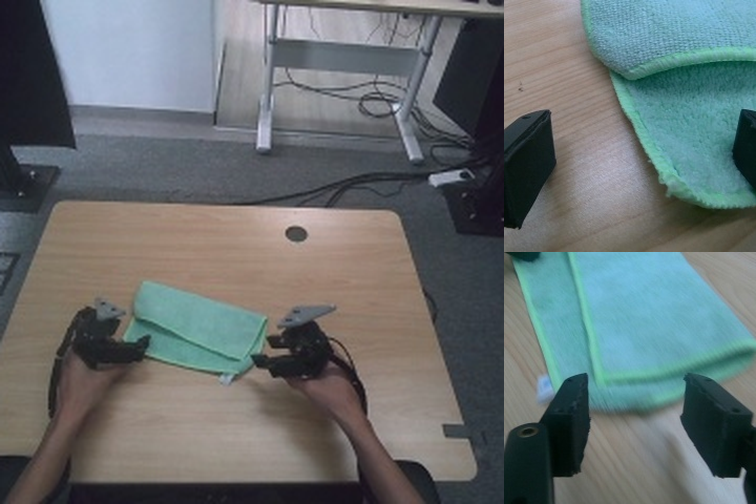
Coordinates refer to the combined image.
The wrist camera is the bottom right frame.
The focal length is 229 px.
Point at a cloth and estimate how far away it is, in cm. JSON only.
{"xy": [642, 315], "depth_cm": 18.6}
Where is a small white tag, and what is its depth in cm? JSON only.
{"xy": [543, 386], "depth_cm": 16.4}
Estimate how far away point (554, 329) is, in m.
0.19
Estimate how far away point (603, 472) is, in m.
0.13
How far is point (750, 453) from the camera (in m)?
0.07
